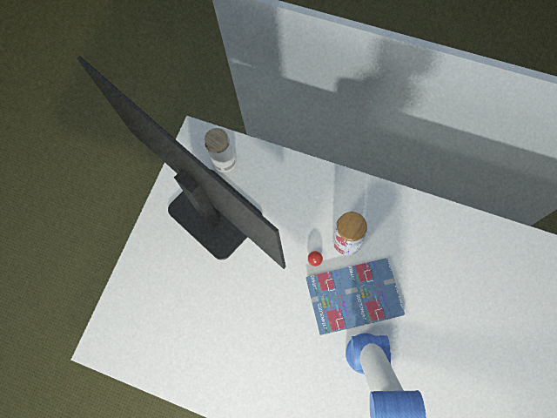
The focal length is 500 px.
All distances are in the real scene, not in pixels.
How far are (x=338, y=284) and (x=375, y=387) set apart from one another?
0.389 meters

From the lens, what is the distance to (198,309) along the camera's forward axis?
1.254 meters

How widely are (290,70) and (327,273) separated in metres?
0.669

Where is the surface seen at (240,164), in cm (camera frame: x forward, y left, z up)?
(136.9, 10.4, 12.4)

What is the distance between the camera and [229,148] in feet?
4.114

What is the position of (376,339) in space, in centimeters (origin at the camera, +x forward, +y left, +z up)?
(107.9, -21.3, -28.3)

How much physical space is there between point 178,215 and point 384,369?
0.674 m

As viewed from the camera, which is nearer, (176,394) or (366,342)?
(366,342)

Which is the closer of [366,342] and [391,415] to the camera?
[391,415]

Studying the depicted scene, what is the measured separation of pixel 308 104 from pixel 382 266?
69.6 cm

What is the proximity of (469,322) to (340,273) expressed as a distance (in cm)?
33.1

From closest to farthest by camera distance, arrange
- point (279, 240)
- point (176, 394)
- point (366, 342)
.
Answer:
point (279, 240) → point (366, 342) → point (176, 394)

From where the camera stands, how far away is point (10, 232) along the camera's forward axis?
2073mm

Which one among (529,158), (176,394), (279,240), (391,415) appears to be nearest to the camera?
(391,415)

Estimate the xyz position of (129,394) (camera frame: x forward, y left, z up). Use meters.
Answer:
(1.849, 0.556, -0.692)

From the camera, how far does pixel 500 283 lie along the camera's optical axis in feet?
4.045

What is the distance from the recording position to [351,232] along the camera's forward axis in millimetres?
1136

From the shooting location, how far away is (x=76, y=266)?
2.011m

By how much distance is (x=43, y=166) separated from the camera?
2.157 m

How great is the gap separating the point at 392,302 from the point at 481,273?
0.242m

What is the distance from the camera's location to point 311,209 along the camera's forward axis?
51.90 inches

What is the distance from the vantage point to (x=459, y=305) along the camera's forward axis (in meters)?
1.222

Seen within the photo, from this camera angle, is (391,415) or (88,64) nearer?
(391,415)
